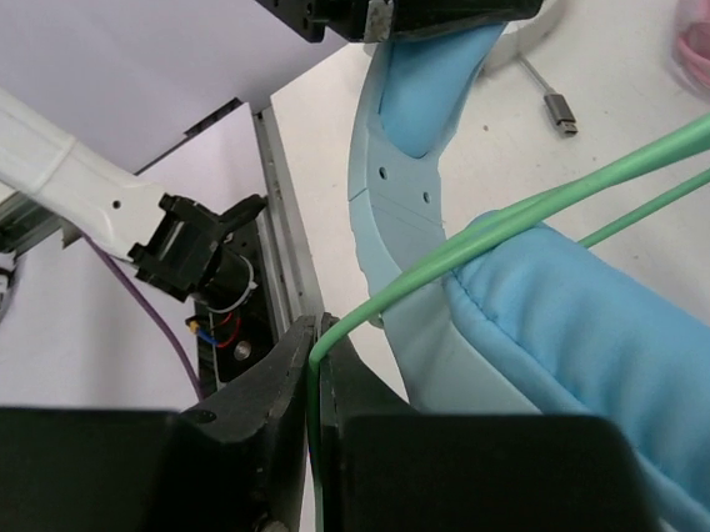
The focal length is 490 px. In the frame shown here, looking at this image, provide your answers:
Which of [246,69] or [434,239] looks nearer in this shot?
[434,239]

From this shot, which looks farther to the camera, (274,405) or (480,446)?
(274,405)

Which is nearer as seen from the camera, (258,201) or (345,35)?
(345,35)

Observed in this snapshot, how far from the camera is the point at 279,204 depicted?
0.579m

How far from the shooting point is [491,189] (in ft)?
1.438

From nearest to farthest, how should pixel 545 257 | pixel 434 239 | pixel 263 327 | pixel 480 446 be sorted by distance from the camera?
pixel 480 446 → pixel 545 257 → pixel 434 239 → pixel 263 327

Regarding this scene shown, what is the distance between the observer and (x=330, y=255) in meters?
0.490

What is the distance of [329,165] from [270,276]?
0.464 feet

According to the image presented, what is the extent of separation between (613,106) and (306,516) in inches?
17.12

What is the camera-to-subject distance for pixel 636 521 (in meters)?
0.031

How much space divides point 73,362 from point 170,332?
0.617 feet

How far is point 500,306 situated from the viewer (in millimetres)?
82

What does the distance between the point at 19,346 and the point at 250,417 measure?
2.558ft

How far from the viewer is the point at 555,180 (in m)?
0.413

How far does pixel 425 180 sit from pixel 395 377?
265 mm

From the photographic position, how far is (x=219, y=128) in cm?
68.8

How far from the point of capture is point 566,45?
0.470 meters

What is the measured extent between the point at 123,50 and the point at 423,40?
1.892 ft

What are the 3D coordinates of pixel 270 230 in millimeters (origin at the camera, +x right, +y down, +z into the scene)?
(-98, -41, 564)

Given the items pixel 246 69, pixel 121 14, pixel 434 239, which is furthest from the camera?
pixel 246 69

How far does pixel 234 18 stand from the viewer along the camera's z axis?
601 mm

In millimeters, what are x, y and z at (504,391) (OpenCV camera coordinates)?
(24, 20, 79)

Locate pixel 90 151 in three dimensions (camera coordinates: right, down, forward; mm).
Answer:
(-201, -87, 364)
